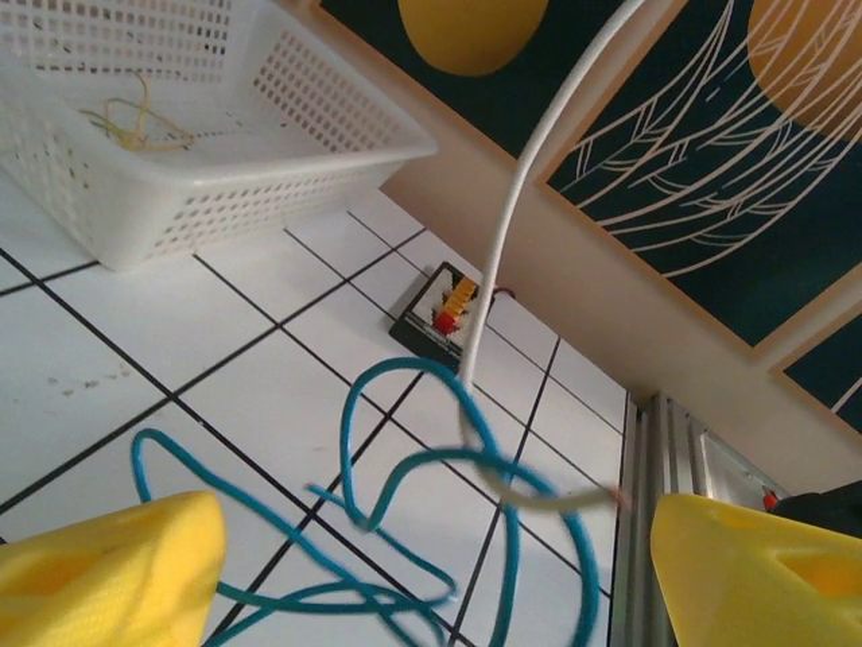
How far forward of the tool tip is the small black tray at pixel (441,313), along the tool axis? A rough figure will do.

about 35 cm

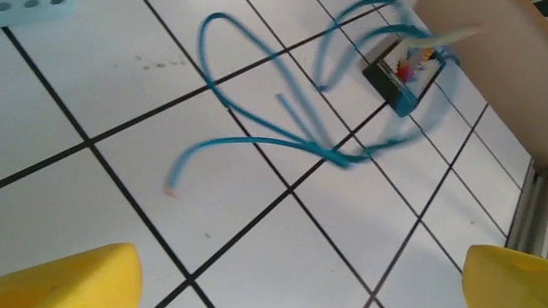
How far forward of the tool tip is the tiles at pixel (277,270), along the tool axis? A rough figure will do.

about 12 cm

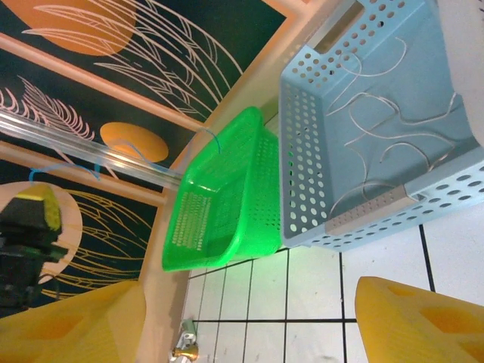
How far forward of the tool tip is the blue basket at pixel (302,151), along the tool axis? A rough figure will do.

about 31 cm

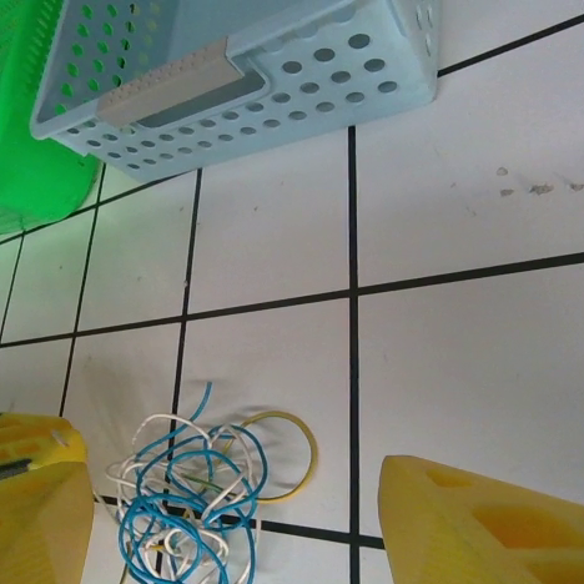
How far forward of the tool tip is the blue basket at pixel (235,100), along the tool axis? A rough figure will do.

about 18 cm

